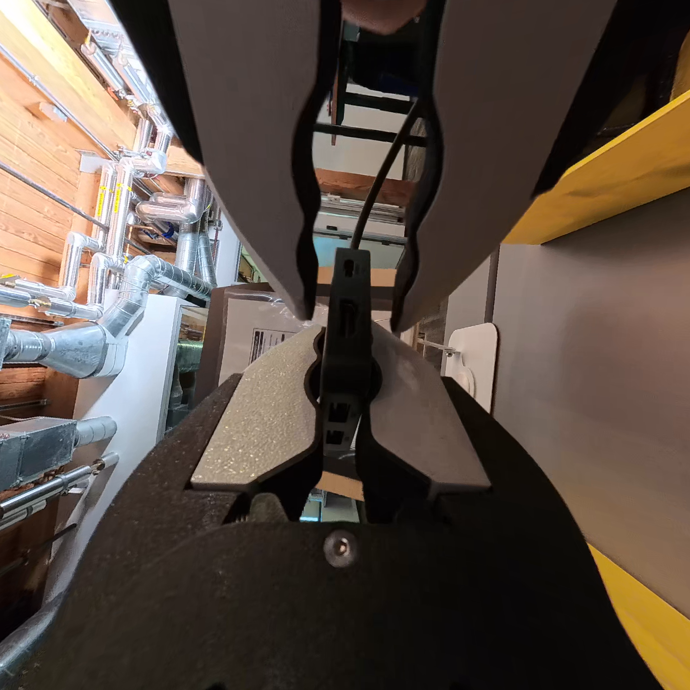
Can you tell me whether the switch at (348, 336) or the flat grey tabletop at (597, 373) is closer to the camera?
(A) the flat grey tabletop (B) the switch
B
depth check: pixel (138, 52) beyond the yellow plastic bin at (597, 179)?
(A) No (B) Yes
A
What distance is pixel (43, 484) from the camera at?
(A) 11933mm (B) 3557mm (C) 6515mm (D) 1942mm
D
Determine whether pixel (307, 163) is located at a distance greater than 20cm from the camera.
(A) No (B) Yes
A
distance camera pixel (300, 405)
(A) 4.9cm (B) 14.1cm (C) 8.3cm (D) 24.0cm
C
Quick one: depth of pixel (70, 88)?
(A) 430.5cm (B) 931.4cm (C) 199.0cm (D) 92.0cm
C
